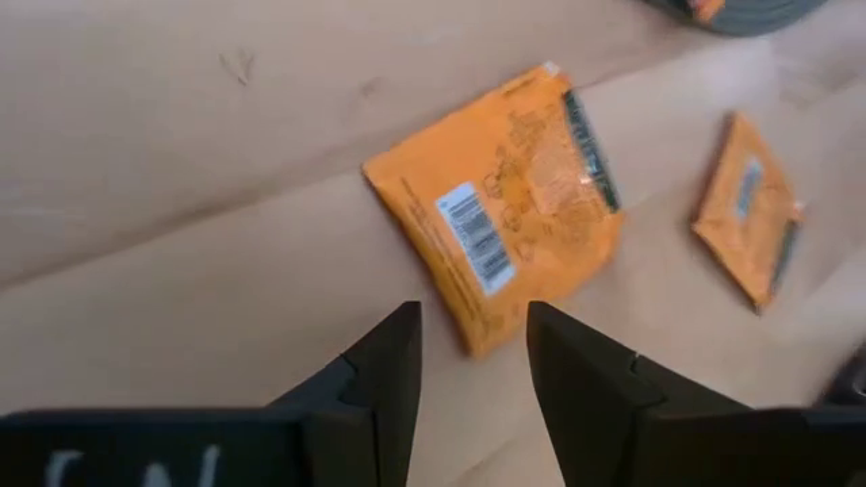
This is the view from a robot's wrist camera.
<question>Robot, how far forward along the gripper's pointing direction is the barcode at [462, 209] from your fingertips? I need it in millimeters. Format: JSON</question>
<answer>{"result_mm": 24}</answer>
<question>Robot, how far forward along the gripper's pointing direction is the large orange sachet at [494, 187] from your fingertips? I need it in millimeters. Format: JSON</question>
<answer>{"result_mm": 34}</answer>
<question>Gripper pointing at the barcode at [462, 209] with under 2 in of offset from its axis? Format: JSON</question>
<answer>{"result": true}</answer>
